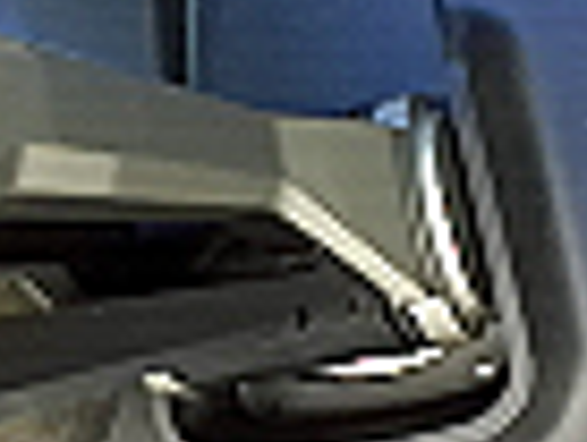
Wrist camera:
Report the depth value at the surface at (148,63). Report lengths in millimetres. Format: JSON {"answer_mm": 515}
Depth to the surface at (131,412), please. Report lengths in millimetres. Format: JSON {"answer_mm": 461}
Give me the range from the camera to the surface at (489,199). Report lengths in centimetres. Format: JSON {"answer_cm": 34.4}
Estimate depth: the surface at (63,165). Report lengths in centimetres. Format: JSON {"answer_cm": 16.5}
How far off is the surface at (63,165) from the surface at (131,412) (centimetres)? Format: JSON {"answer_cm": 32.3}
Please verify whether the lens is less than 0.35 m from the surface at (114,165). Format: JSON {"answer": true}
